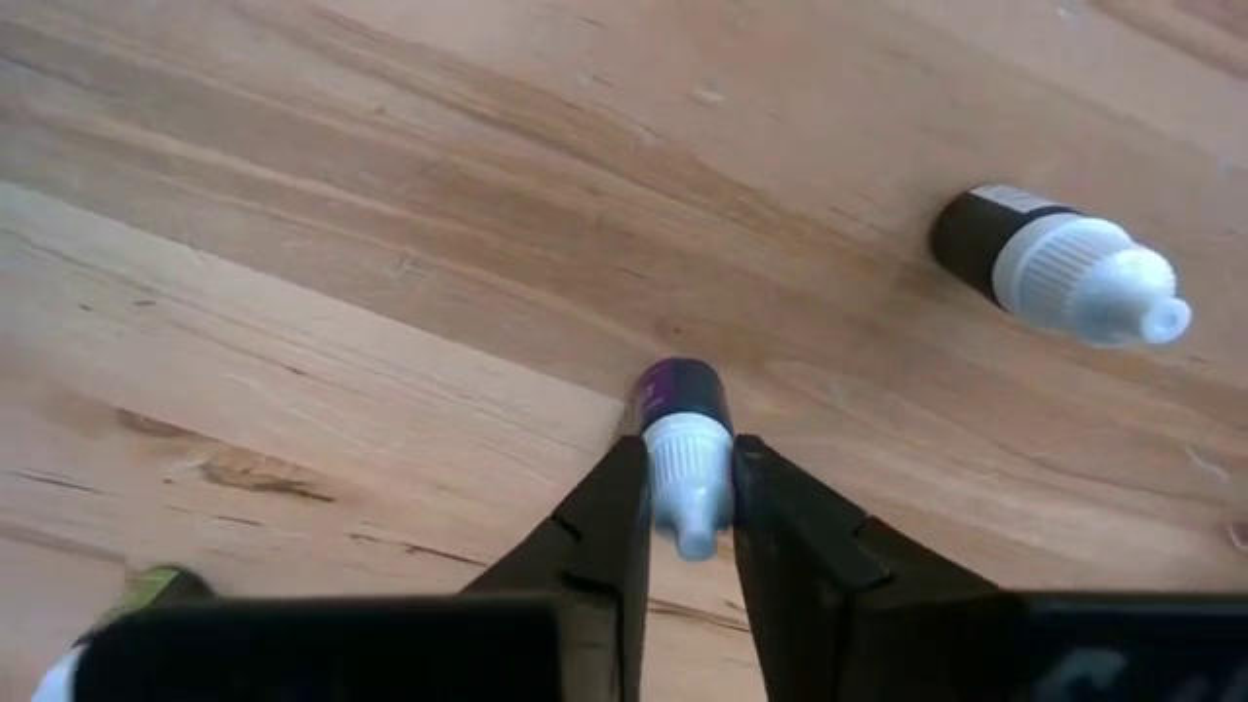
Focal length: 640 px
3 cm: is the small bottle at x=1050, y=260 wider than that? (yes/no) No.
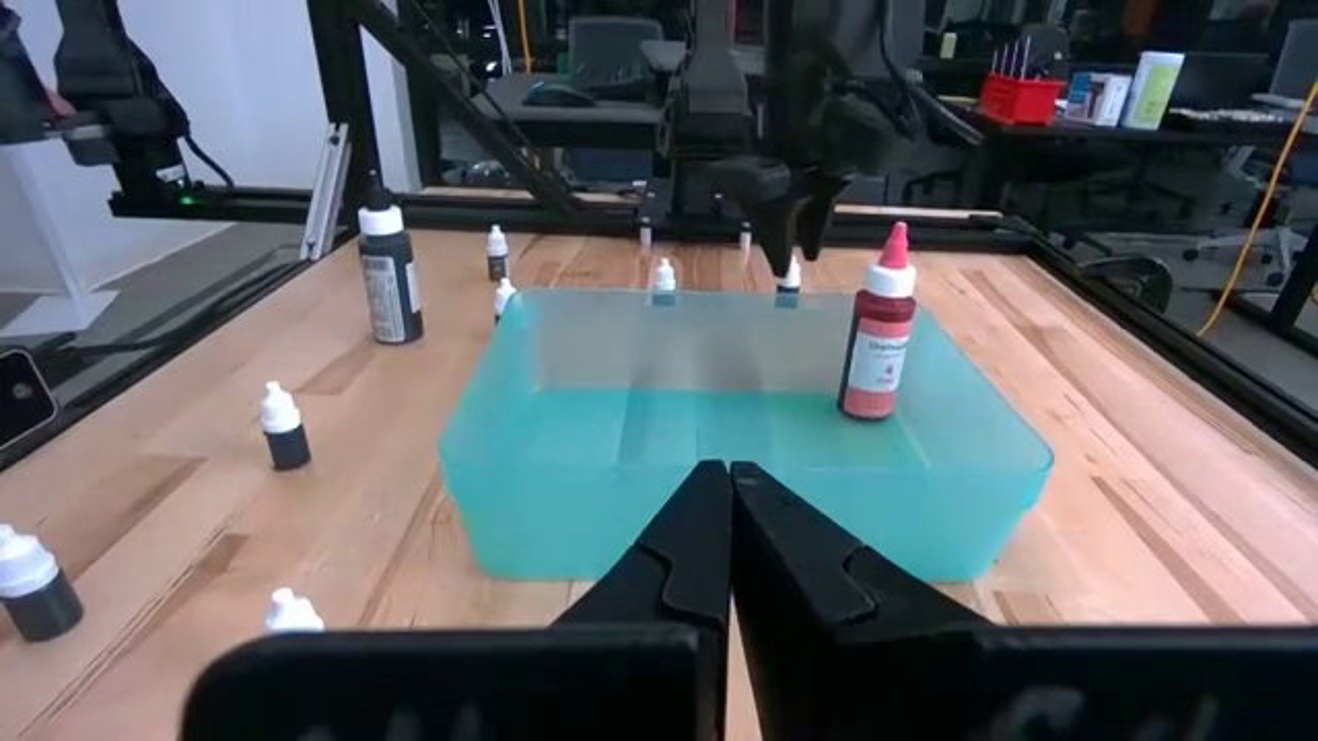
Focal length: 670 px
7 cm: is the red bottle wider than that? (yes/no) No.
